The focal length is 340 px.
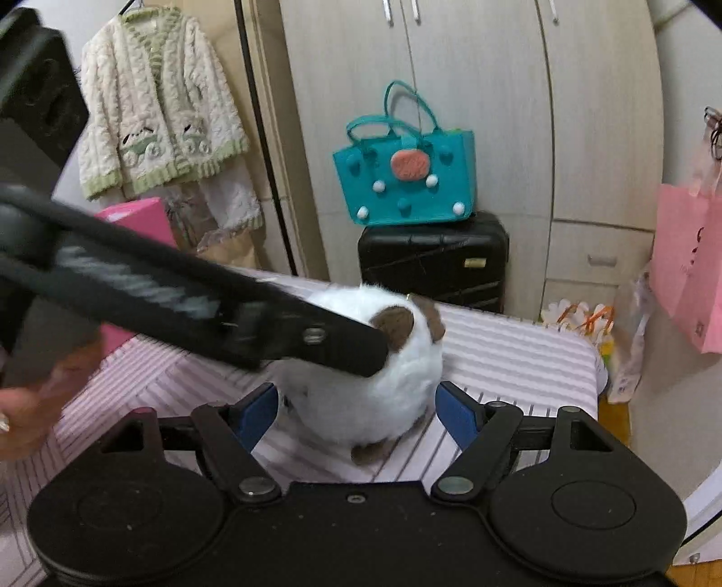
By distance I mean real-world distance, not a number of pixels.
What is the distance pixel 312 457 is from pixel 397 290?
2.130 feet

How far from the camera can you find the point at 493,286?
701mm

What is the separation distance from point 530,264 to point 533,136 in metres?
0.358

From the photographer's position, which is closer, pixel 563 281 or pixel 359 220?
pixel 359 220

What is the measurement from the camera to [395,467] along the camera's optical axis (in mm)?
143

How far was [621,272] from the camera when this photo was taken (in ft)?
2.429

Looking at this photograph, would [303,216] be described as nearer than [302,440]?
No

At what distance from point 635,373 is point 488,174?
70.7 centimetres

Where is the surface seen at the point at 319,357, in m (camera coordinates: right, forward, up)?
(-0.010, 0.097, -0.013)

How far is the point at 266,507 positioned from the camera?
0.176ft

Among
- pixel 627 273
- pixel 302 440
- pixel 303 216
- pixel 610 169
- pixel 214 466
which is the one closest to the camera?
pixel 214 466

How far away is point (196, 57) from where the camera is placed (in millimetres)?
749

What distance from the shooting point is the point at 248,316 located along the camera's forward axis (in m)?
0.075

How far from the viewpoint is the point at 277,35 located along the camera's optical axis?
85.6 centimetres

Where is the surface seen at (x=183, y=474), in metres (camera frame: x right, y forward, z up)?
(-0.036, 0.058, -0.034)

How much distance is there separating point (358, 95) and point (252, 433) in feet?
2.907

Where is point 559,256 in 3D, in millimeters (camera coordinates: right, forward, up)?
(568, 804, 155)

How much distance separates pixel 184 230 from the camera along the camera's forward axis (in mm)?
1346

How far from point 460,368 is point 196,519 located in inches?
6.70

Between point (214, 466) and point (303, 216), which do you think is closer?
point (214, 466)

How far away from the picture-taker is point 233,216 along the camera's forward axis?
3.701ft

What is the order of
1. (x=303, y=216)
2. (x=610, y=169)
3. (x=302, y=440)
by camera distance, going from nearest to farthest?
(x=302, y=440), (x=610, y=169), (x=303, y=216)

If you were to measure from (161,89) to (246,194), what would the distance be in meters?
0.506
